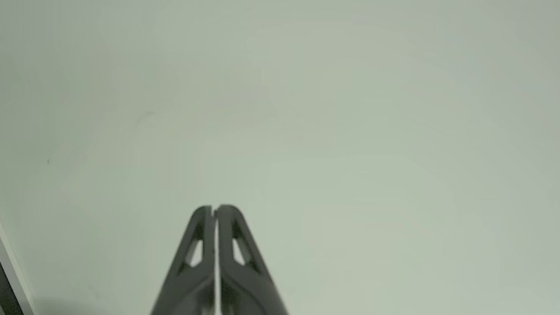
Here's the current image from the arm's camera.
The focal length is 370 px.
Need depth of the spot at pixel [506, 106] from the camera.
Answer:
Around 62.5 centimeters
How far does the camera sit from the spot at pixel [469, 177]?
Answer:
Around 67.1 centimeters
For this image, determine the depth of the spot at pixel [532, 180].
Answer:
Around 68.8 centimeters
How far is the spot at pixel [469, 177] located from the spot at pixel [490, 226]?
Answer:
Around 12.1 centimeters
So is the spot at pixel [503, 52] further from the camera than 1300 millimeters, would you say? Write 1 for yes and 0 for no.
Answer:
0
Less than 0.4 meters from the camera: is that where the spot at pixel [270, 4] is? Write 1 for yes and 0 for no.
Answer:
0
